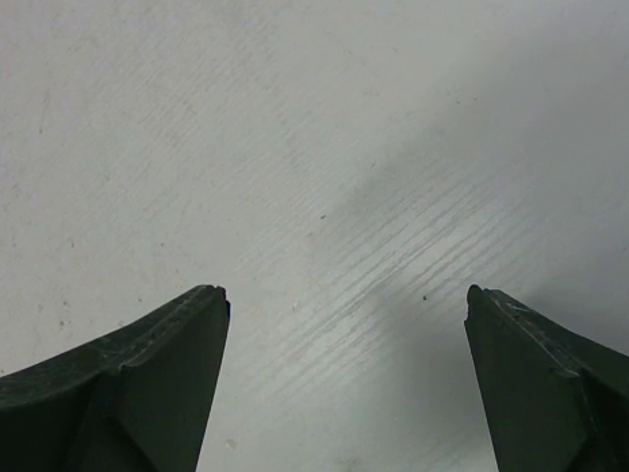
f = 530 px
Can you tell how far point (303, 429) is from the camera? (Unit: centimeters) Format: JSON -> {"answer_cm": 21.2}
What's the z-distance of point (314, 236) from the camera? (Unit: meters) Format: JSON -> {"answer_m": 0.216}
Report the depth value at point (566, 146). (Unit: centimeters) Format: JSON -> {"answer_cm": 17.8}
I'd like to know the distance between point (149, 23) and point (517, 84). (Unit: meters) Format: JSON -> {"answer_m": 0.183}
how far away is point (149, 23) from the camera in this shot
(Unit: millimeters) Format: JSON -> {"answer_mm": 267}
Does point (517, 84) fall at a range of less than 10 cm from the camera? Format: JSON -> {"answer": false}
